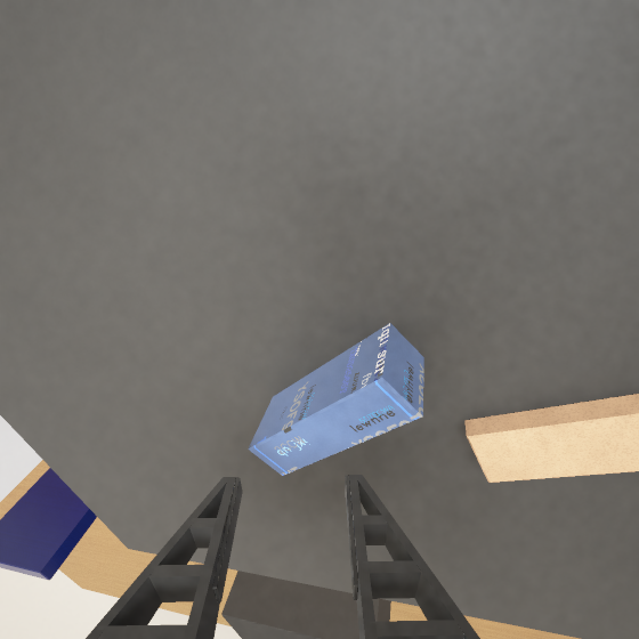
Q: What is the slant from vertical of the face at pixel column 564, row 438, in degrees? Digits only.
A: 90
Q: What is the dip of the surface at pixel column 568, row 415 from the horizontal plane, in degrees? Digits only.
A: 90
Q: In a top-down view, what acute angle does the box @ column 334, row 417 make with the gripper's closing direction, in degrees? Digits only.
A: 45
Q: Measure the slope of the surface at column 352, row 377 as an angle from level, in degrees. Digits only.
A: 90
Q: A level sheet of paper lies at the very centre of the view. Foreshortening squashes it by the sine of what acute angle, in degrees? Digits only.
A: 53
